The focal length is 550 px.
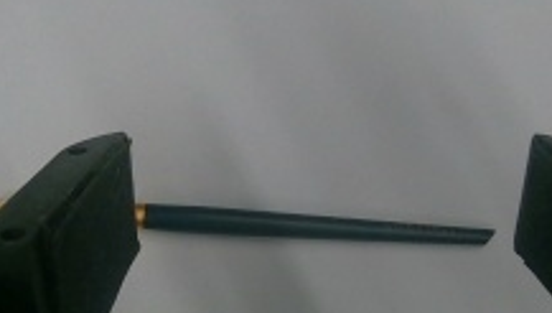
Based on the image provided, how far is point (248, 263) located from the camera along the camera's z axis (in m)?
0.17

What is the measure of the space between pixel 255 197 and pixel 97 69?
0.06 metres

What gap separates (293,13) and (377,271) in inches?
3.45

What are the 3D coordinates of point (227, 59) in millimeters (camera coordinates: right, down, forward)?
(-15, -31, 178)

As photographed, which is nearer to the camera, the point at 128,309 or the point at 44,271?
the point at 44,271

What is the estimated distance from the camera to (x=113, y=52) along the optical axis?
0.17m

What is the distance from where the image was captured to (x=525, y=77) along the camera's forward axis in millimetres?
192

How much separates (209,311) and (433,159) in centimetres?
8.6

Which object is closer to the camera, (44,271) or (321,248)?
(44,271)

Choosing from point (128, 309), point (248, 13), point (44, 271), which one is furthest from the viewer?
point (248, 13)

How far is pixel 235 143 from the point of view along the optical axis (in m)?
0.17

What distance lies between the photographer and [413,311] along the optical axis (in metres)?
0.17

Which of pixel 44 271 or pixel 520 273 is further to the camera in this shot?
pixel 520 273

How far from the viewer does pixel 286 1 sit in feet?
0.60

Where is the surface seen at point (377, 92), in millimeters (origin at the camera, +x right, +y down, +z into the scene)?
(34, -21, 183)

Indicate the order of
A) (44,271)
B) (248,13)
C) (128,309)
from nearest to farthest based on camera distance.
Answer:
(44,271), (128,309), (248,13)

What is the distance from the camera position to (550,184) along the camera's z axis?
0.09 metres

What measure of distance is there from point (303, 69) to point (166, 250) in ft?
0.23

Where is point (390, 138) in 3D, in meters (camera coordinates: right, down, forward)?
(0.037, -0.006, 0.181)

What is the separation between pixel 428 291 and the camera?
0.571 feet

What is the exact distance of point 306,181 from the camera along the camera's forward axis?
0.572 ft
